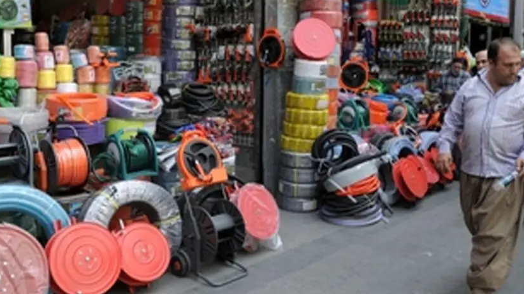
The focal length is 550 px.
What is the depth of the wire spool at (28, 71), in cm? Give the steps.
Opposite edges: (27, 59), (27, 87)
Real span: about 26.7 cm
Apparent span = 87 - 59 = 28 px
Distance = focal length * real span / apparent span = 550 * 26.7 / 28 = 524.5 cm
